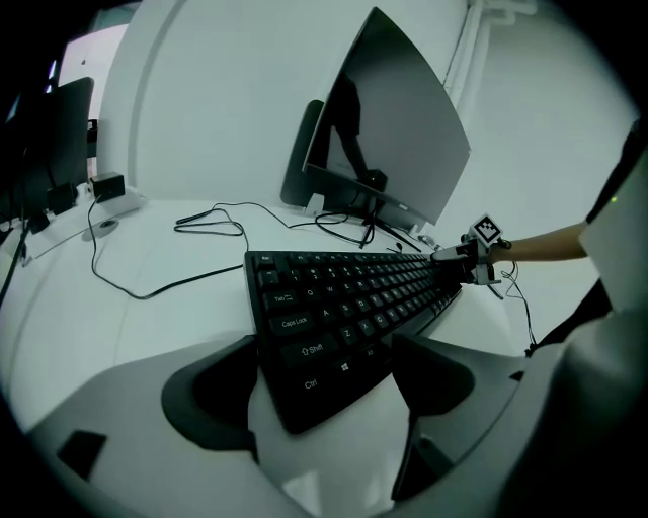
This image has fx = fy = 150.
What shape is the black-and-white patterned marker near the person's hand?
Square
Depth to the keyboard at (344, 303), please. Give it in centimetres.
12.2 cm
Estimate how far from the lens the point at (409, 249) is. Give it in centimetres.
46.2 cm
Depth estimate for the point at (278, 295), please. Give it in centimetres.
10.9 cm
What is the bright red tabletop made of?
The tabletop is white, not red, and its material can't be told for sure.
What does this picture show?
A gripper's two dark-tipped jaws are at a computer keyboard on a white desk, with a monitor behind it and a person's arm reaching in from the right.
